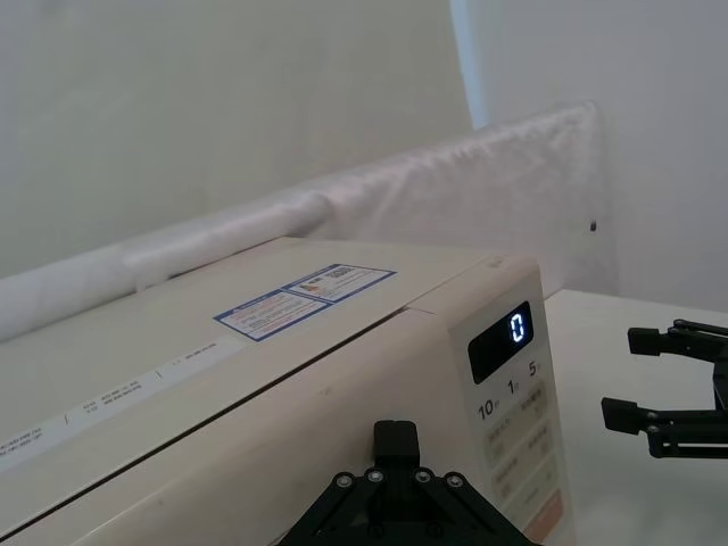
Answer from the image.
(1) Compared with point (71,346), is point (332,23) farther from the camera? Return a boolean.
Solution: true
(2) I need the depth offset of point (398,147) relative to point (496,261), please.
Solution: 495 mm
(3) Point (259,296) is how far from the camera?
Solution: 276 mm
(4) Please compute the straight-line distance between point (71,346) and point (496,261).
Solution: 257 mm
(5) Distance of point (611,523) from camera < 200 mm? Return a boolean.
Solution: false
(6) What is the depth value of point (622,514)?
Solution: 353 mm
